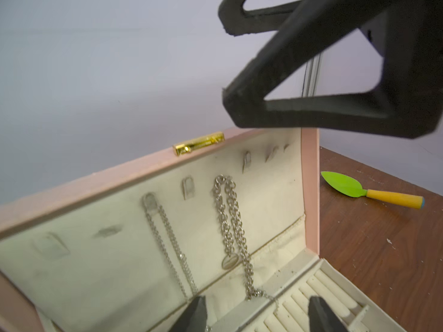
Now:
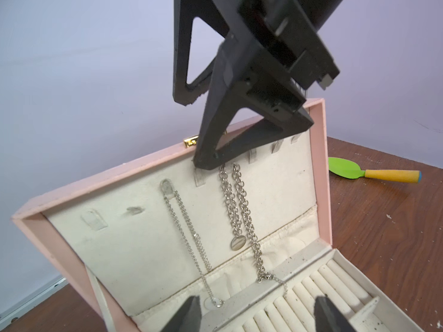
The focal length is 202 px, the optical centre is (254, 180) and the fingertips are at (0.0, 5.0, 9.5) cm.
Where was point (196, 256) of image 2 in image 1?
[181, 279]
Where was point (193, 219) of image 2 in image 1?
[179, 238]
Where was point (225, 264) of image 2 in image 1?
[213, 285]
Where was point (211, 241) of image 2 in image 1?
[199, 261]
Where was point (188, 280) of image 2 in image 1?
[171, 307]
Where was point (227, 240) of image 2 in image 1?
[217, 259]
